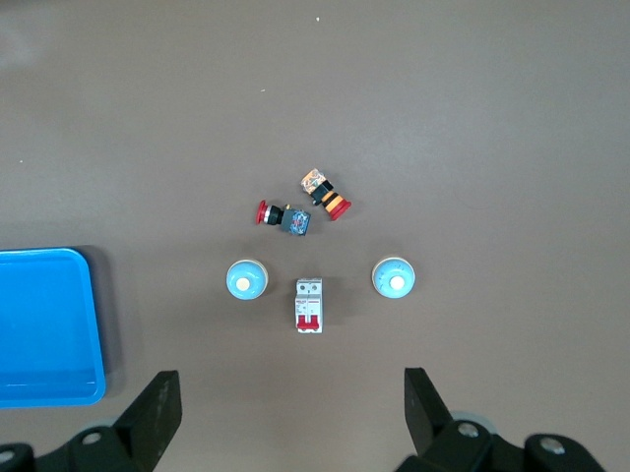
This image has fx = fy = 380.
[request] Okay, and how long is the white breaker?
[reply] 78 mm
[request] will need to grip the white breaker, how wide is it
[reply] 38 mm
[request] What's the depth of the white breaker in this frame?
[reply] 540 mm
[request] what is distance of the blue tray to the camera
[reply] 642 mm
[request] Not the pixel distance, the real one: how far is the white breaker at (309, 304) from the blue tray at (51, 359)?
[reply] 467 mm
